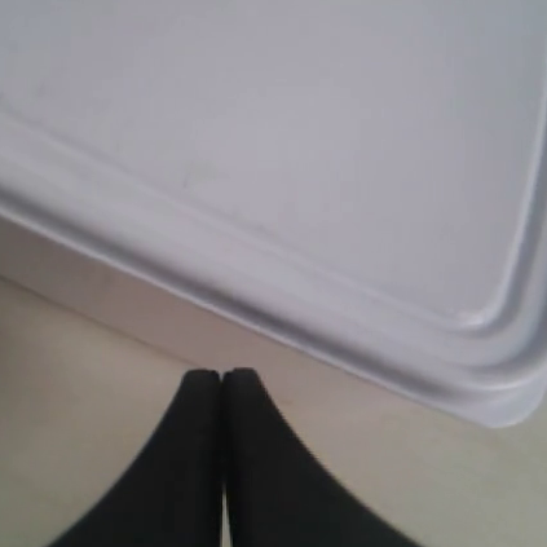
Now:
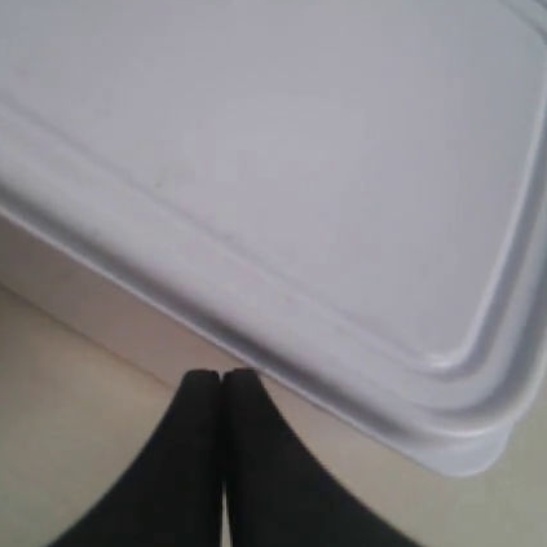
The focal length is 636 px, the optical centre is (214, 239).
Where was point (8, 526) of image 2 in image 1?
[103, 412]
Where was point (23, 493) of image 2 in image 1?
[113, 384]
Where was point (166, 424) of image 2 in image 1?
on the gripper
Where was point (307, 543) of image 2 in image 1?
on the gripper
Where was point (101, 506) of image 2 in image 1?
on the gripper
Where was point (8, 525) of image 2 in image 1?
[103, 411]
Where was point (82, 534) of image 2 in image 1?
on the gripper
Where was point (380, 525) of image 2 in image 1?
on the gripper
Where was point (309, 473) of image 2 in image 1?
on the gripper
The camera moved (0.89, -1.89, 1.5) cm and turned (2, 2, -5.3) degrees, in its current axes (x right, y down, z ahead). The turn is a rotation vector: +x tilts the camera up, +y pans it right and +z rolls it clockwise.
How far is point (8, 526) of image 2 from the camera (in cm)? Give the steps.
In image 1: (103, 412)
Lens distortion: small
Corrected for the turn = (103, 412) rotated by (-2, -2, 5.3) degrees = (62, 425)
Parallax in y = 425 - 526 = -101 px
Pixels from centre = 425 - 239 = 186 px
Depth = (focal length * move down - pixels from centre * move ahead) / parallax = (636 * (-1.89) - 186 * 1.5) / (-101) = (-1202.04 - 279) / (-101) = -1481.04 / (-101) = 14.7 cm
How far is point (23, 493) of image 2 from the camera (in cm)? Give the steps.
In image 1: (113, 384)
Lens distortion: small
Corrected for the turn = (113, 384) rotated by (-2, -2, 5.3) degrees = (75, 397)
Parallax in y = 397 - 493 = -96 px
Pixels from centre = 397 - 239 = 158 px
Depth = (focal length * move down - pixels from centre * move ahead) / parallax = (636 * (-1.89) - 158 * 1.5) / (-96) = (-1202.04 - 237) / (-96) = -1439.04 / (-96) = 15.0 cm
